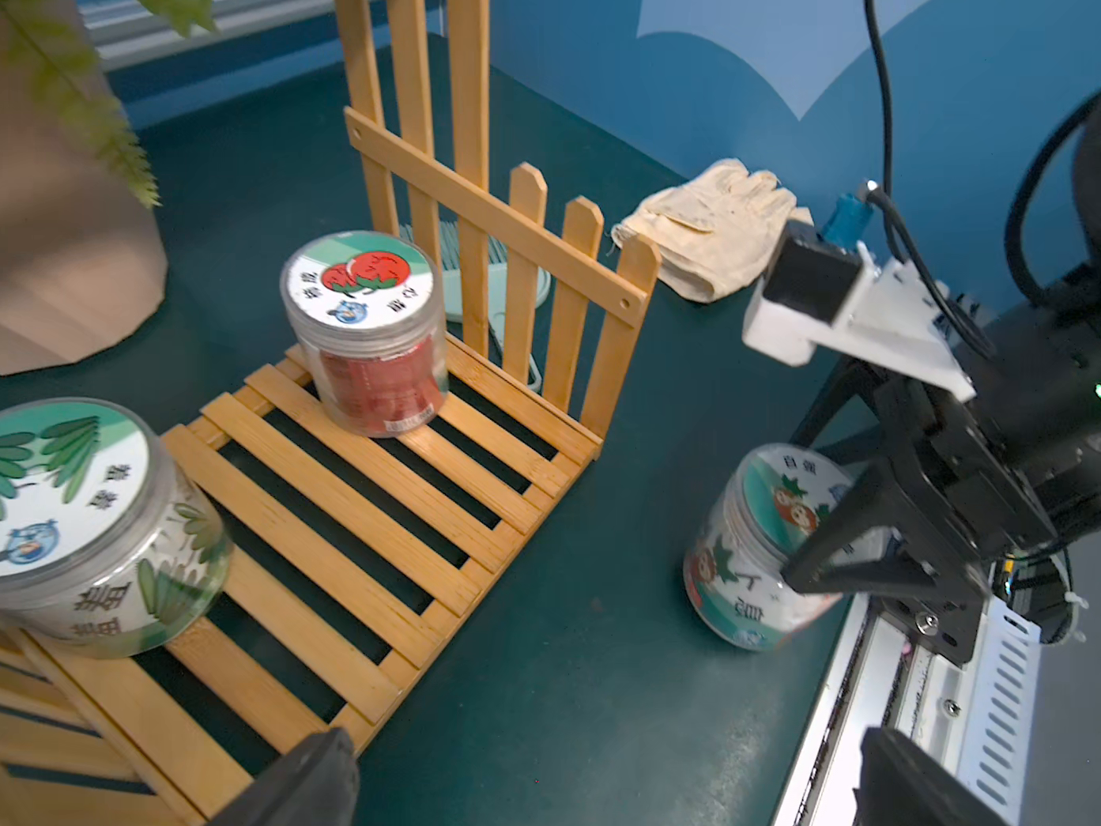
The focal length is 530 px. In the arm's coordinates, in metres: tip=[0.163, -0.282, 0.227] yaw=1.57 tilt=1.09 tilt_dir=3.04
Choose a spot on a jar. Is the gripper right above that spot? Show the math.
Jar: pixel (48, 518)
Spot straight below the gripper: (525, 807)
Offset right in the image ~ -0.193 m
Offset up in the image ~ 0.080 m
Image right, in the arm's axes = (cos(yaw), sin(yaw)) = (cos(1.57), sin(1.57)) = (0.001, 1.000)
Image up, in the arm's axes = (-sin(yaw), cos(yaw)) = (-1.000, 0.001)
Move = offset right * image right + offset up * image up = -0.193 * (0.001, 1.000) + 0.080 * (-1.000, 0.001) = (-0.080, -0.193) m
Goal = tip + move = (0.163, -0.282) + (-0.080, -0.193) = (0.083, -0.475) m
Length of the move = sqrt((-0.080)**2 + (-0.193)**2) = 0.209 m
Lined up (within 0.02 m)? 0.209 >= 0.02, so no
